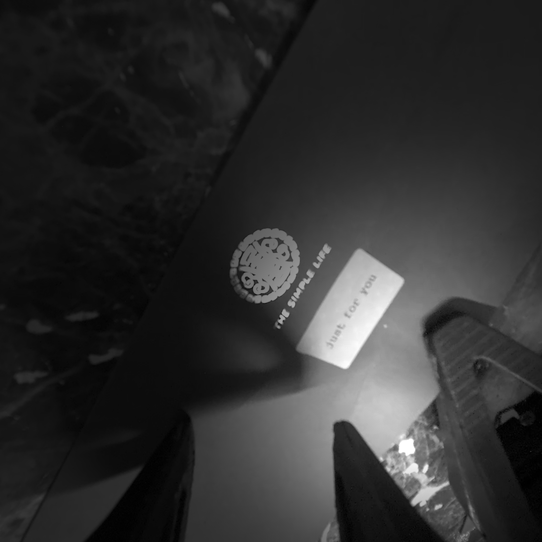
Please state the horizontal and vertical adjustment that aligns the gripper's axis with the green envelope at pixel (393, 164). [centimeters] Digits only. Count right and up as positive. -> [3.9, 7.2]
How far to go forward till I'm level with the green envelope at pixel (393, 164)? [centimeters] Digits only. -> 2.7
